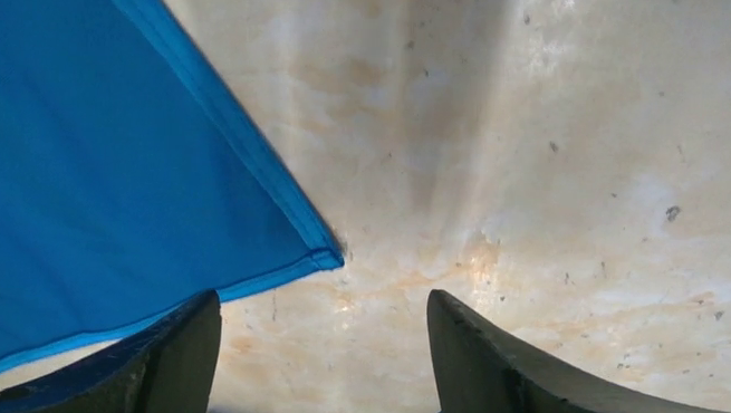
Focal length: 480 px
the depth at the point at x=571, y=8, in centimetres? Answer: About 11.0 centimetres.
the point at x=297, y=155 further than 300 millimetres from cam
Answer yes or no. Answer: No.
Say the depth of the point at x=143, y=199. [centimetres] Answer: About 15.5 centimetres.
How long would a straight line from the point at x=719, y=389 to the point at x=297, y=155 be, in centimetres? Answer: About 19.9 centimetres.
